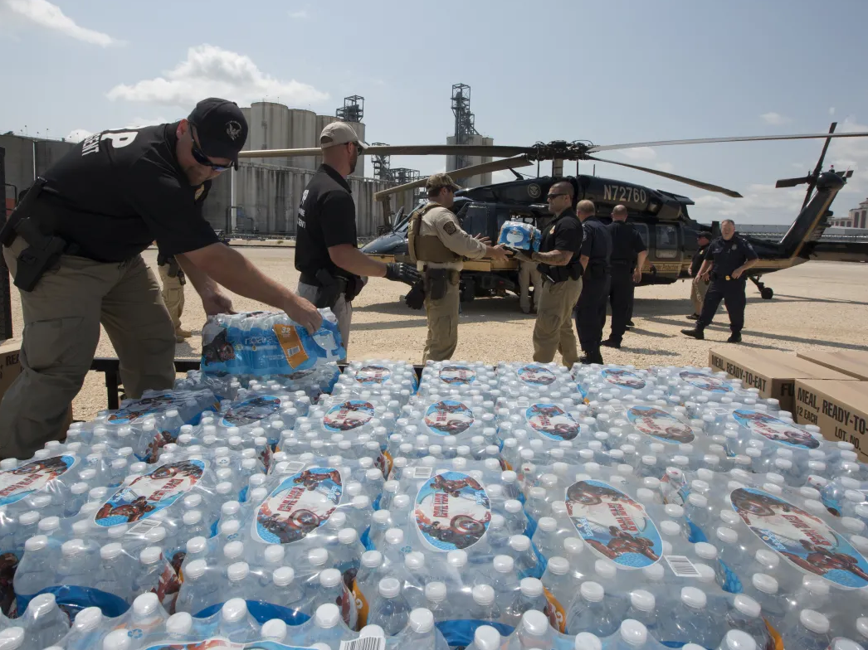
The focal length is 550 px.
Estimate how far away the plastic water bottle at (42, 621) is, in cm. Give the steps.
Endpoints: (42, 593), (42, 649)
Physical span ≈ 10.6 cm
Span in pixels = 649 - 593 = 56 px
Depth = focal length · physical span / span in pixels = 550 · 10.6 / 56 = 104.1 cm
